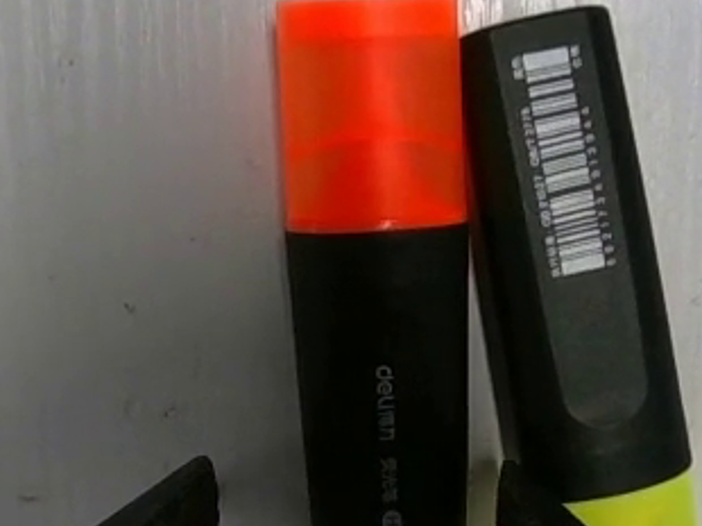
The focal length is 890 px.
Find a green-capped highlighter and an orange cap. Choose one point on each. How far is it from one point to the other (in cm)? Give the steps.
Green-capped highlighter: at (587, 393), depth ≈ 13.7 cm
Orange cap: at (367, 62), depth ≈ 12.2 cm
Gap in the image plane ≈ 5.7 cm
Depth gap = 13.7 − 12.2 = 1.5 cm
Total distance = √(gap in the image plane² + depth gap²) = √(5.7² + 1.5²) = 5.9 cm
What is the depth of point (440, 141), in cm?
12.7
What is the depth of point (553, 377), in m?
0.137
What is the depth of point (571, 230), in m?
0.132
